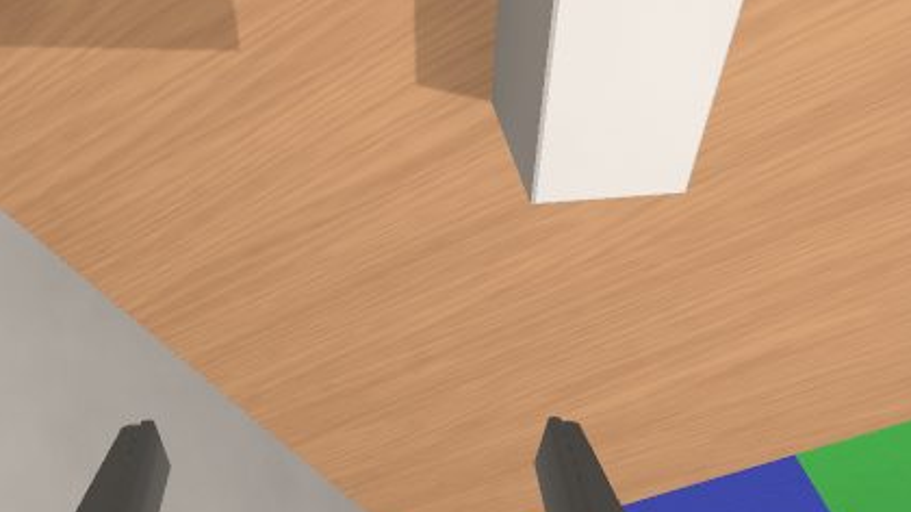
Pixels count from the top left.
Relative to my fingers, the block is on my right.
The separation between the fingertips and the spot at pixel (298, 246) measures 0.183m.
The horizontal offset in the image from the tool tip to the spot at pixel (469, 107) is 0.044m to the right.
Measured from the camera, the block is 0.160m away.
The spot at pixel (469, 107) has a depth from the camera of 0.252m.
